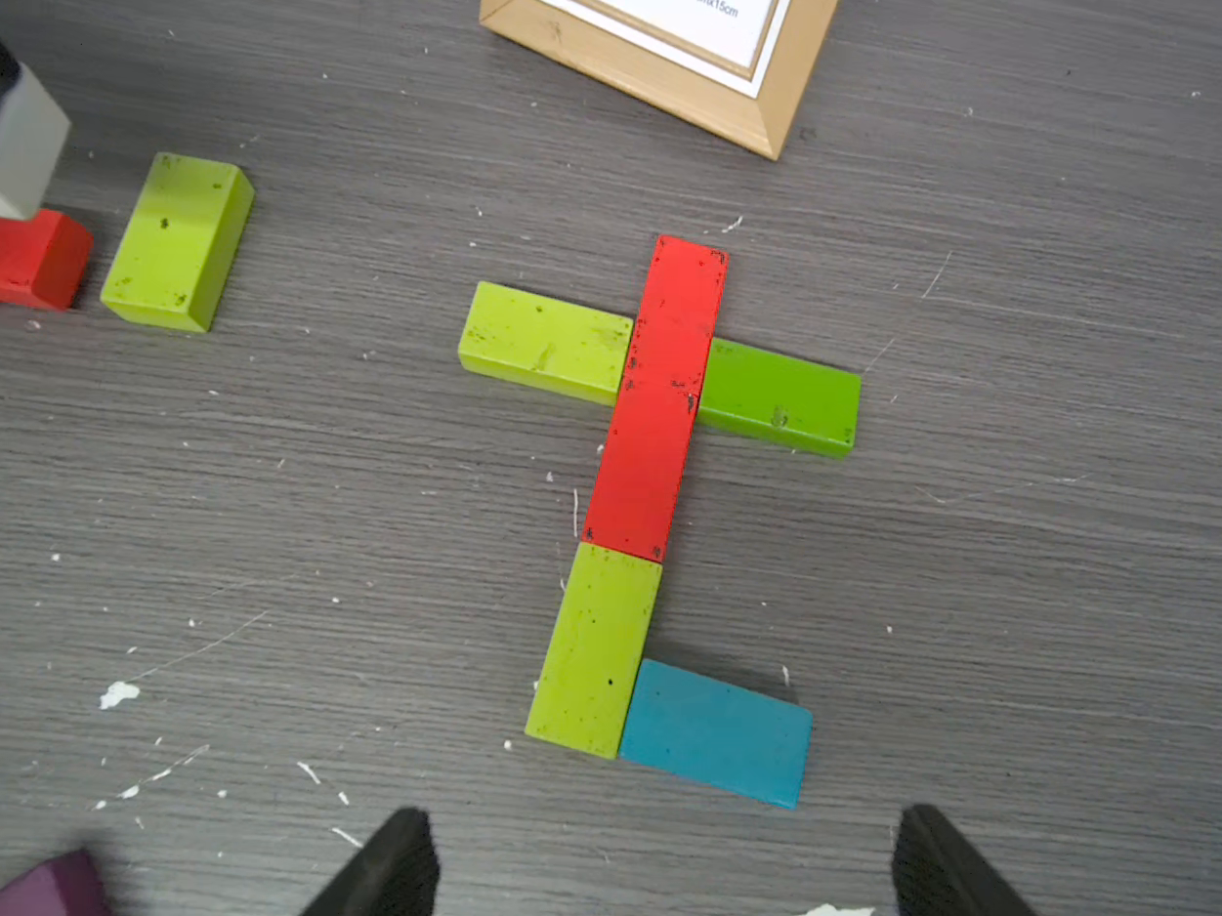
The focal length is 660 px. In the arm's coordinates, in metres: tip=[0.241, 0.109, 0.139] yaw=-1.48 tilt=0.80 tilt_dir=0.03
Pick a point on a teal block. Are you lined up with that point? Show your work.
Teal block: at (727, 737)
Where the gripper would land if lowered vertically: (656, 770)
Offset right in the picture ≈ 0.022 m
Offset up in the picture ≈ 0.009 m
Picture right, in the arm's axes = (cos(yaw), sin(yaw)) = (cos(-1.48), sin(-1.48)) = (0.091, -0.996)
Picture up, in the arm's axes = (-sin(yaw), cos(yaw)) = (0.996, 0.091)
Move = offset right * picture right + offset up * picture up = 0.022 * (0.091, -0.996) + 0.009 * (0.996, 0.091) = (0.011, -0.021) m
Target = tip + move = (0.241, 0.109) + (0.011, -0.021) = (0.252, 0.088) m
Distance to move = sqrt(0.011^2 + (-0.021)^2) = 0.024 m
Lined up (within 0.02 m)? 0.024 >= 0.02, so no
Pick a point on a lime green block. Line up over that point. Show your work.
Lime green block: at (174, 261)
Where the gripper would land if lowered vertically: (656, 770)
Offset right in the picture ≈ -0.176 m
Offset up in the picture ≈ 0.156 m
Picture right, in the arm's axes = (cos(yaw), sin(yaw)) = (cos(-1.48), sin(-1.48)) = (0.091, -0.996)
Picture up, in the arm's axes = (-sin(yaw), cos(yaw)) = (0.996, 0.091)
Move = offset right * picture right + offset up * picture up = -0.176 * (0.091, -0.996) + 0.156 * (0.996, 0.091) = (0.139, 0.189) m
Target = tip + move = (0.241, 0.109) + (0.139, 0.189) = (0.380, 0.298) m
Distance to move = sqrt(0.139^2 + 0.189^2) = 0.235 m
Lined up before the move (within 0.02 m)? 0.235 >= 0.02, so no
